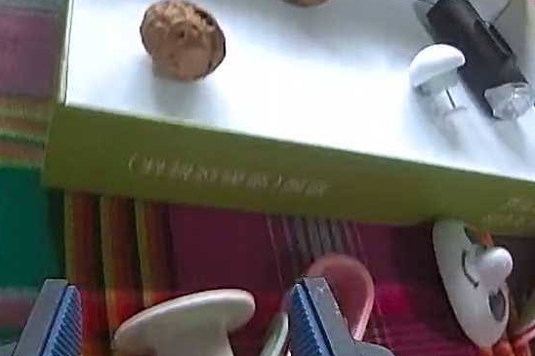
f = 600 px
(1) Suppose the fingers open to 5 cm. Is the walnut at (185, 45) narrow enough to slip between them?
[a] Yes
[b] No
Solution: a
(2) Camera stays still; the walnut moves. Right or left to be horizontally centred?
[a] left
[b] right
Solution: b
